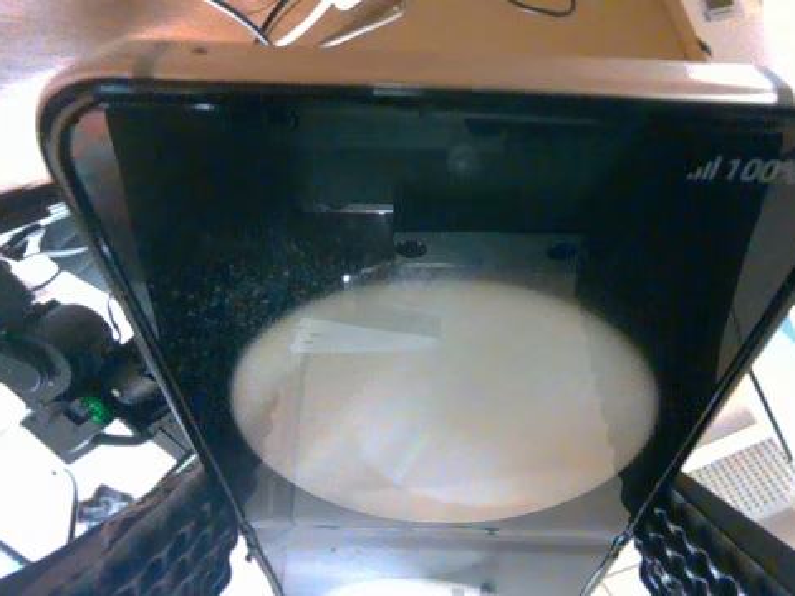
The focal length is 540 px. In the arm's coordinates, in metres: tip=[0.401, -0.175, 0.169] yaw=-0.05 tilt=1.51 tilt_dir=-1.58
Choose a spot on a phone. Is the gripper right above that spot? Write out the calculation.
Phone: at (457, 259)
Where the gripper would land: (441, 488)
Gap right in the picture ≈ 0.029 m
Gap up in the picture ≈ 0.014 m
Picture right, in the arm's axes = (cos(yaw), sin(yaw)) = (cos(-0.05), sin(-0.05)) = (0.999, -0.050)
Picture up, in the arm's axes = (-sin(yaw), cos(yaw)) = (0.050, 0.999)
Move = gap right × picture right + gap up × picture up = 0.029 × (0.999, -0.050) + 0.014 × (0.050, 0.999) = (0.030, 0.013) m
Target = tip + move = (0.401, -0.175) + (0.030, 0.013) = (0.431, -0.162) m
Length of the move = √(0.030² + 0.013²) = 0.033 m
Lined up (within 0.02 m)? 0.033 ≥ 0.02, so no
